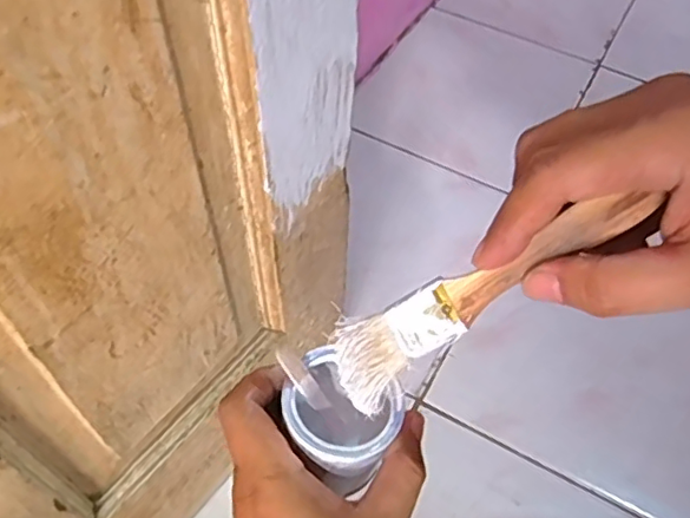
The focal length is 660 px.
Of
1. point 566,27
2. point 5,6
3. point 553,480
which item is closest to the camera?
point 5,6

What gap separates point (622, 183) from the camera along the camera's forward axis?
21.8 cm

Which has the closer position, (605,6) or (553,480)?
(553,480)

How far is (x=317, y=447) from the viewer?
292 mm

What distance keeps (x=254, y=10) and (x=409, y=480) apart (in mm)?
220

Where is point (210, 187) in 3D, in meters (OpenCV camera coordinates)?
(-0.072, -0.039, 0.354)

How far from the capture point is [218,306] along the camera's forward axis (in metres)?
0.426

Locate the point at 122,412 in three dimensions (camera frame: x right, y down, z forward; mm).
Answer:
(-135, 93, 400)

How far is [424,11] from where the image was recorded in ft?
3.316

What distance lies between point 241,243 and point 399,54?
0.644m

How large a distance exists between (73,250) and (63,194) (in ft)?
0.107

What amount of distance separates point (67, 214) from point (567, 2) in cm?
99.0

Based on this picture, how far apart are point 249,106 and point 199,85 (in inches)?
1.28

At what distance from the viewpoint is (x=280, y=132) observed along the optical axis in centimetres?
35.7

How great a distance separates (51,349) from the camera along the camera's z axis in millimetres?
315

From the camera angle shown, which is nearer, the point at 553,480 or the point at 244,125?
the point at 244,125

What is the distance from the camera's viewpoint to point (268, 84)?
1.077 feet

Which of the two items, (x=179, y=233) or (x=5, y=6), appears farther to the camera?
(x=179, y=233)

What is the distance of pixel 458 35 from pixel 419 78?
11.3 cm

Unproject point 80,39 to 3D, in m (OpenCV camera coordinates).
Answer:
(-0.094, -0.078, 0.234)

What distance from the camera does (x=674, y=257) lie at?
0.223m

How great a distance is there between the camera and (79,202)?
27.8cm

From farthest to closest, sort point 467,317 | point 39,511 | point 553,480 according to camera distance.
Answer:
point 553,480 → point 39,511 → point 467,317
